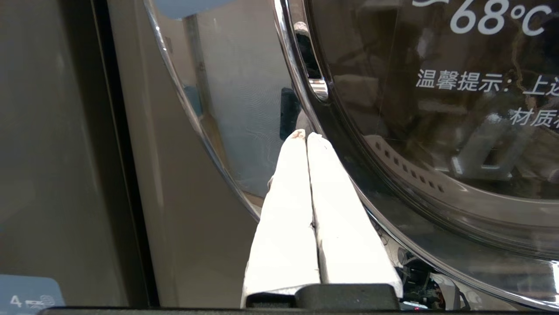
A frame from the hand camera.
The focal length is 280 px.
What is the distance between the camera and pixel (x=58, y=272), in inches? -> I'd estimate 12.1in.
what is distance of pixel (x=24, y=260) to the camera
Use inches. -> Pixel (x=24, y=260) sits about 11.5in away.
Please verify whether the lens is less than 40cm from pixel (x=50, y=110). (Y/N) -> Y
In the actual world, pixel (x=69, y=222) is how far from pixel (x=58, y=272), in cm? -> roughly 6.2cm
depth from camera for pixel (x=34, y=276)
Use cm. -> Roughly 30.1cm from the viewpoint.
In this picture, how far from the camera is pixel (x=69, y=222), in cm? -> Roughly 29.4cm.
